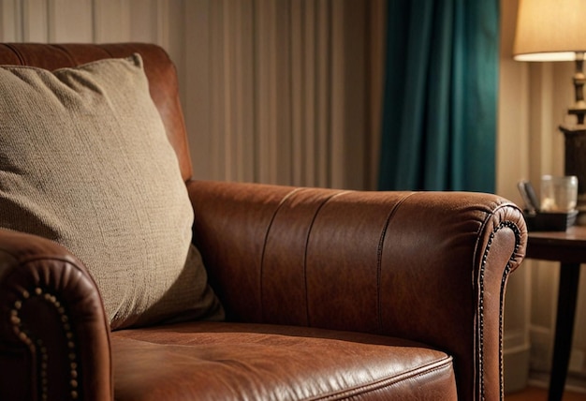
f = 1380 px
[INFO] the glass candle holder at (559, 193) vs the surface at (107, 160) nearer: surface at (107, 160)
[INFO] estimated depth of the surface at (303, 200) (m): 2.60
[INFO] straight-line distance the surface at (303, 200) to the glass candle holder at (559, 193) (m): 0.72
[INFO] farther from lens, the surface at (434, 96) or the surface at (77, 136): surface at (434, 96)
[INFO] distance the surface at (107, 160) to the surface at (77, 136) (m): 0.07
